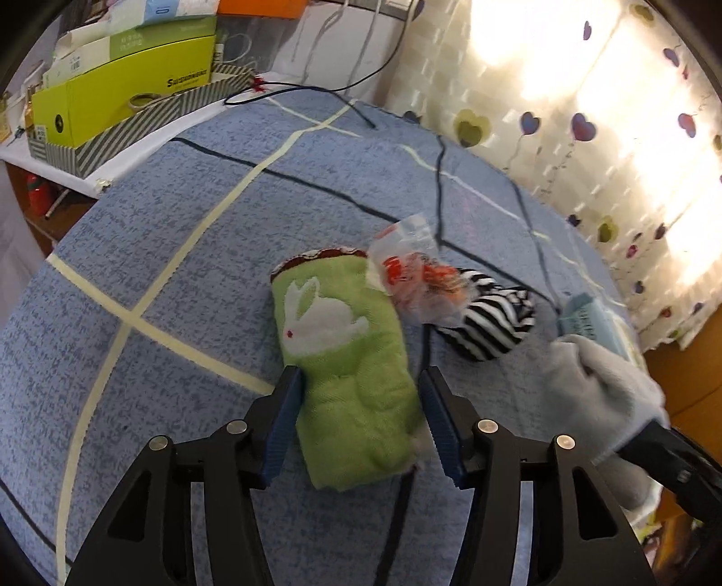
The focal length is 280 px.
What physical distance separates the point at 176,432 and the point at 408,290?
13.2cm

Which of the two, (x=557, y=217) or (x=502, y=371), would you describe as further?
(x=557, y=217)

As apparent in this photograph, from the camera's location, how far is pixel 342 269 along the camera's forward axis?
5.22 inches

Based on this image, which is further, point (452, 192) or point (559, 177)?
point (559, 177)

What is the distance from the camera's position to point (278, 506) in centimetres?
9.5

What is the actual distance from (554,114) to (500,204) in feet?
0.980

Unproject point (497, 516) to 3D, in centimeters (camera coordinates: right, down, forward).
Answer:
(3.1, 4.7, 4.2)

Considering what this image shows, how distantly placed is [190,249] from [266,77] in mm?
495

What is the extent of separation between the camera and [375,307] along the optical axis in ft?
0.417

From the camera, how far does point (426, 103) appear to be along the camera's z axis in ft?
1.288

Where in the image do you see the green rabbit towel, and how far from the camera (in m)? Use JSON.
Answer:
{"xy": [343, 361], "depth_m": 0.115}

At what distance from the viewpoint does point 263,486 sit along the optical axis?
6.4 cm

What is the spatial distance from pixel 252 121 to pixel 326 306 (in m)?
0.257

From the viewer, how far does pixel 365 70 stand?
422 millimetres

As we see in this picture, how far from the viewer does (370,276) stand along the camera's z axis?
0.135m

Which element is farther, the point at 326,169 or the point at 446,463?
the point at 326,169

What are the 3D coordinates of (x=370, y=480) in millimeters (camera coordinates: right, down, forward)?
(5, 73, 97)

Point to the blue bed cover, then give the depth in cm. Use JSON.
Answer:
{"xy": [181, 253], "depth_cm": 14.2}

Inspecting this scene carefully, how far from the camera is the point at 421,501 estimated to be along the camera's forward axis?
11.4cm
